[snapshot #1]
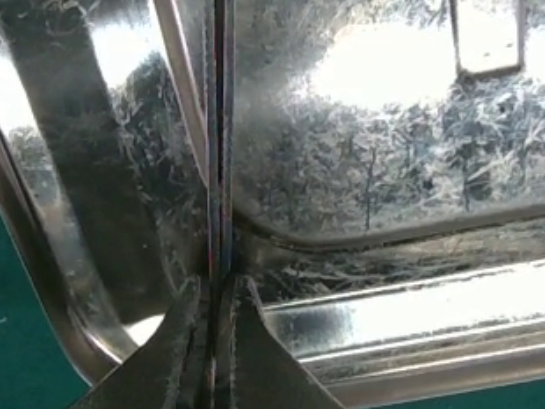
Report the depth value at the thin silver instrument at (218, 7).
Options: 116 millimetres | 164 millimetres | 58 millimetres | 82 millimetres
116 millimetres
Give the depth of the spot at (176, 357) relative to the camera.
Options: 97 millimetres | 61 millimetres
97 millimetres
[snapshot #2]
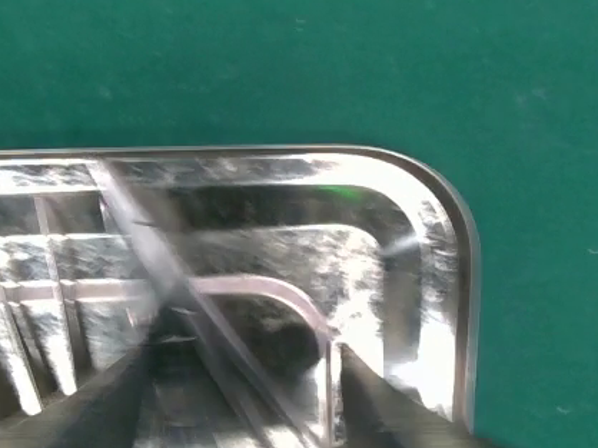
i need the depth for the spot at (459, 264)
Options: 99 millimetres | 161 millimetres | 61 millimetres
161 millimetres
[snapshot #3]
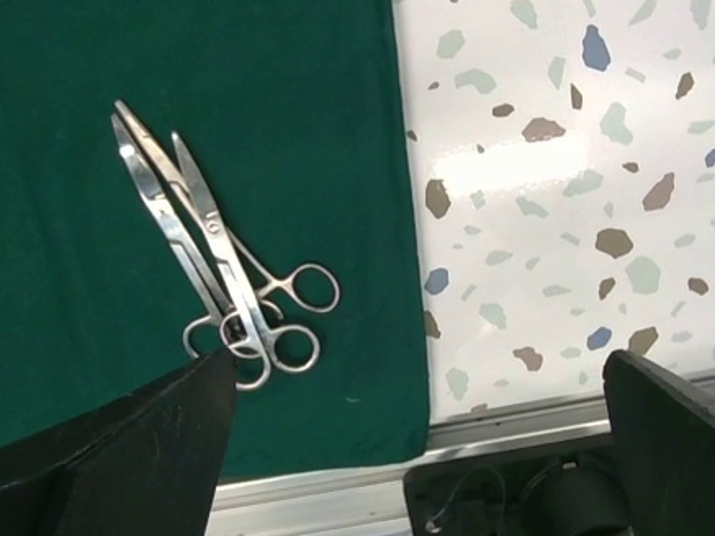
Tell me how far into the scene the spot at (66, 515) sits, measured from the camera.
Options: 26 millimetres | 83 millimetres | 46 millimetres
83 millimetres
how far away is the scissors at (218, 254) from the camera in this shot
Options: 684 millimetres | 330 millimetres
330 millimetres
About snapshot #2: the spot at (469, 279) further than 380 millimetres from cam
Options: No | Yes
No
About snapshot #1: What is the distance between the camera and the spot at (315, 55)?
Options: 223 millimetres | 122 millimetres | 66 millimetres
122 millimetres
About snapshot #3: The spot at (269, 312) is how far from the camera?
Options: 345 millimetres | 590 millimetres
345 millimetres
